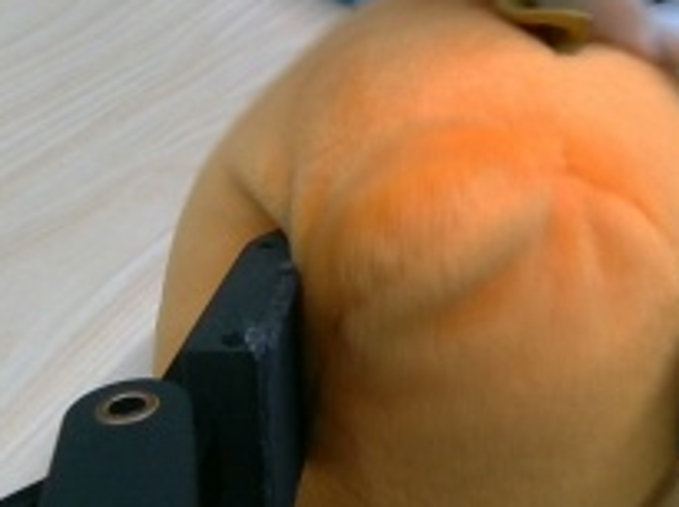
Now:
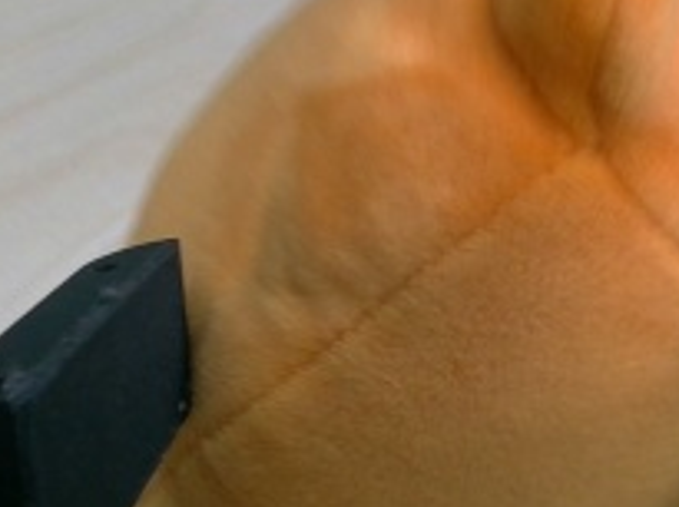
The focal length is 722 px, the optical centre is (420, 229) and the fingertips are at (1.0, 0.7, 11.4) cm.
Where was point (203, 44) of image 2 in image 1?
[210, 83]
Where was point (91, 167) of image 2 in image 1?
[113, 206]
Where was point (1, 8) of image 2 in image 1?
[23, 67]
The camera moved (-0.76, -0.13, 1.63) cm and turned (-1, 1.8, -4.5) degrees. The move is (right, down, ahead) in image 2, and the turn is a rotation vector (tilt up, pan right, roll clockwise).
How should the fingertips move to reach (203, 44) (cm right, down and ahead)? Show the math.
Match in image 1: (210, 83)
Lens distortion: small
Without the rotation = (210, 83) rotated by (1, -1.8, 4.5) degrees = (197, 51)
Disparity in y = 51 − 44 = 7 px, too small to triangulate
Depth by eye ≈ 27.7 cm
Right of the camera = (x − centre x) × depth ÷ focal length = (203 − 420) × 27.7 ÷ 722 = -8.3 cm
Down from the camera = (y − centre y) × depth ÷ focal length = (44 − 229) × 27.7 ÷ 722 = -7.1 cm
From the fingertips = (right, down, depth) − fingertips = (-8.3, -7.1, 27.7) − (1.0, 0.7, 11.4) = (-9.3, -7.8, 16.3) cm
Is that point where the fingertips would close? no
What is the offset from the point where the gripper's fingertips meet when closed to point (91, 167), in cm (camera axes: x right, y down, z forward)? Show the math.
Match in image 1: (113, 206)
Lens distortion: small
Without the rotation = (113, 206) rotated by (1, -1.8, 4.5) degrees = (89, 168)
Disparity in x = 89 − 91 = -2 px, too small to triangulate
Depth by eye ≈ 22.1 cm
Right of the camera = (x − centre x) × depth ÷ focal length = (91 − 420) × 22.1 ÷ 722 = -10.1 cm
Down from the camera = (y − centre y) × depth ÷ focal length = (167 − 229) × 22.1 ÷ 722 = -1.9 cm
From the fingertips = (right, down, depth) − fingertips = (-10.1, -1.9, 22.1) − (1.0, 0.7, 11.4) = (-11.1, -2.6, 10.7) cm
Is that point where the fingertips would close? no
